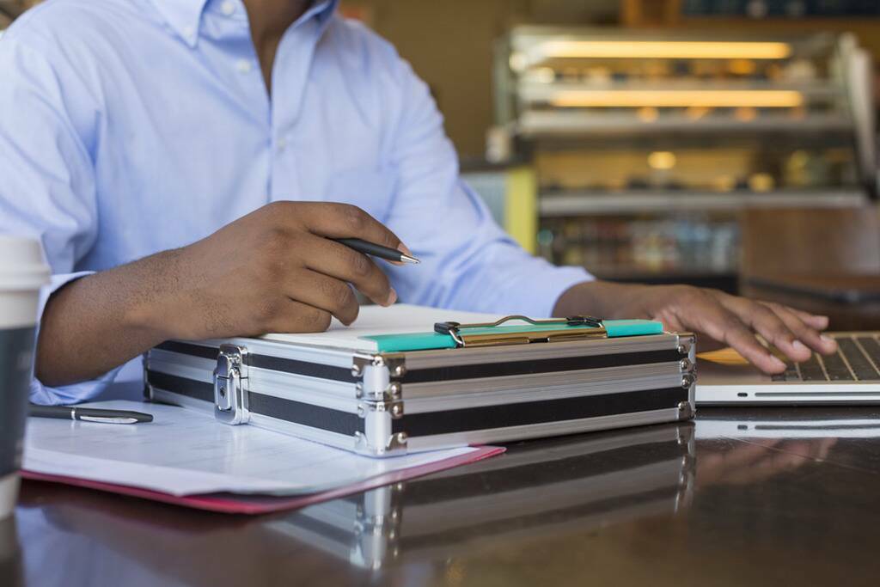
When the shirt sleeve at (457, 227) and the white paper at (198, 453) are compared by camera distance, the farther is the shirt sleeve.
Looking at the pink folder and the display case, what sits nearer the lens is the pink folder.
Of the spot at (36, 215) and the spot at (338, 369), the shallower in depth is the spot at (338, 369).
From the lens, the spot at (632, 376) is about 93.6 centimetres away.
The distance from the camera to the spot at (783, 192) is 446.7 centimetres.
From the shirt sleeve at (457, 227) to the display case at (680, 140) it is 311.4 centimetres.
